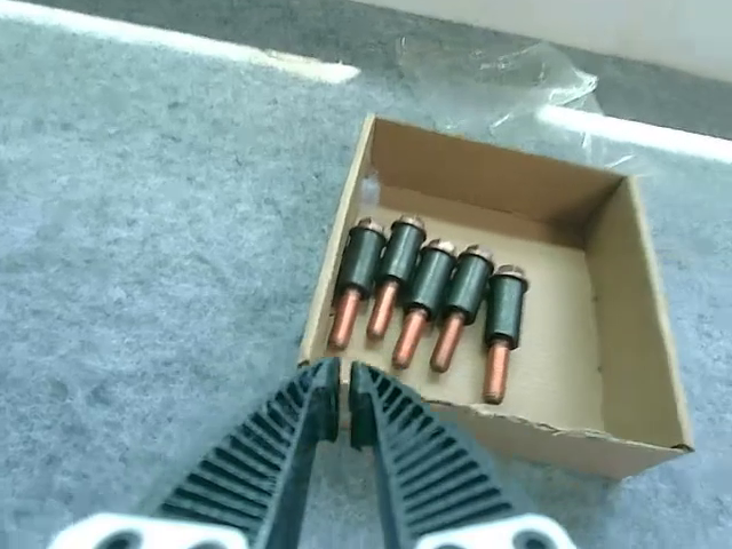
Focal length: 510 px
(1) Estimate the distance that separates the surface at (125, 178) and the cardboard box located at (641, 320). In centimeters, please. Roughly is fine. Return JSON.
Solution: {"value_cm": 28}
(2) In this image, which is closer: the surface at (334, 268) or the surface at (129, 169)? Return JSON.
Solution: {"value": "surface at (334, 268)"}
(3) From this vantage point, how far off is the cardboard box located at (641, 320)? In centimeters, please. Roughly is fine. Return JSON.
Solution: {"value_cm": 24}
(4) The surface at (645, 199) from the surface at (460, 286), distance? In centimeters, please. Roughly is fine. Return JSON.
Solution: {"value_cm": 18}
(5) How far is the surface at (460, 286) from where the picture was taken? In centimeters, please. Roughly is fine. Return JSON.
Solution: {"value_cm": 26}
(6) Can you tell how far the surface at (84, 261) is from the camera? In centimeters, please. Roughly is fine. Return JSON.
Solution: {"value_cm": 25}
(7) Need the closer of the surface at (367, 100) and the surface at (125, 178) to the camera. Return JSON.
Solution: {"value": "surface at (125, 178)"}
